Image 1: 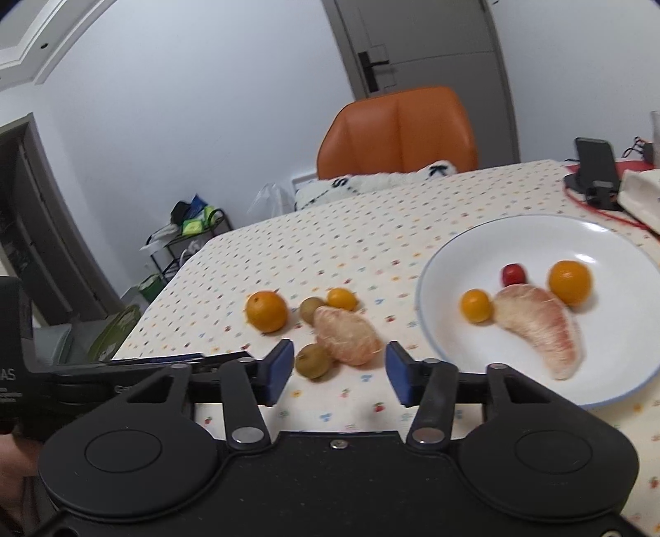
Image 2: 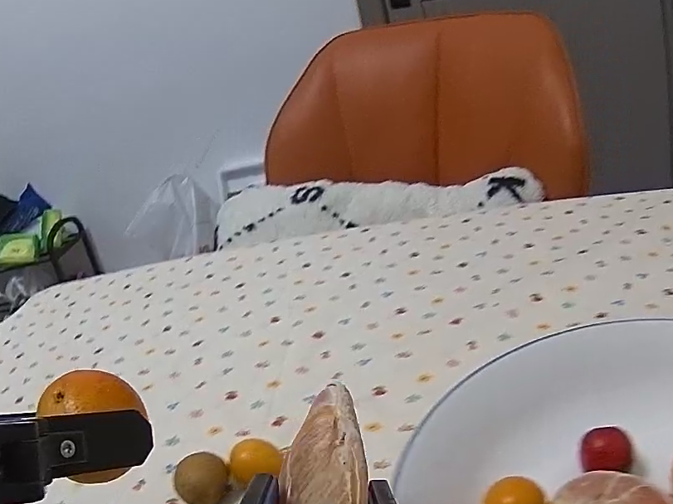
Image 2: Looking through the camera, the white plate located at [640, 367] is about 0.258 m away.
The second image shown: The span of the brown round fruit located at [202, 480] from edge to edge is 0.027 m.
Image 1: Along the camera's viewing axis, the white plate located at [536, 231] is 0.248 m out.
